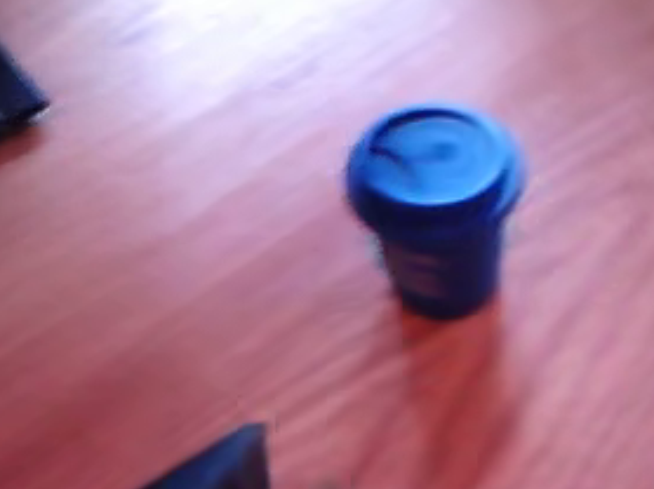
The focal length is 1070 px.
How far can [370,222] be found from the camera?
209 millimetres

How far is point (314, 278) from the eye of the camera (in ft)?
0.81

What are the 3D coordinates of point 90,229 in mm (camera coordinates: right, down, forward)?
(-56, -4, 267)

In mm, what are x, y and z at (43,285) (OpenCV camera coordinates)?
(-64, 9, 258)

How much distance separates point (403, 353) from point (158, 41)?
0.13m

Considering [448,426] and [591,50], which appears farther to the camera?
[591,50]

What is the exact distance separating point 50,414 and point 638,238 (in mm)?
135

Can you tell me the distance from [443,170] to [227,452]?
0.10 metres

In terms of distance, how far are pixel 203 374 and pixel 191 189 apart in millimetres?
55

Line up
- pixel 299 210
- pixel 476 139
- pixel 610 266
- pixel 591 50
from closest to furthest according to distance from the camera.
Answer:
pixel 476 139 → pixel 610 266 → pixel 299 210 → pixel 591 50

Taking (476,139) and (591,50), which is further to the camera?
(591,50)

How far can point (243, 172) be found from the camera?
27.2 centimetres

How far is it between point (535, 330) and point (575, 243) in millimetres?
26

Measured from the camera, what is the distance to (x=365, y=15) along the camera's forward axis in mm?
306

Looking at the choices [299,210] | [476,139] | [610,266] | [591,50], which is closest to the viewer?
[476,139]

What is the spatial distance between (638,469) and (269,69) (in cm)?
15.0

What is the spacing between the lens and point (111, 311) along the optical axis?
0.25 meters

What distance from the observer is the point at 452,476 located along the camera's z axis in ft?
0.70

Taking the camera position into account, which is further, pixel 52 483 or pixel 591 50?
pixel 591 50

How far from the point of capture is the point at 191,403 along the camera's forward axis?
0.23 m

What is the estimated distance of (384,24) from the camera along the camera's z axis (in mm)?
302

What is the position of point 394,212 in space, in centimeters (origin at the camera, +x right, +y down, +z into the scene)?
(1.3, -0.6, 20.5)

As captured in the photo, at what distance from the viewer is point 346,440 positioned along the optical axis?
0.22 meters
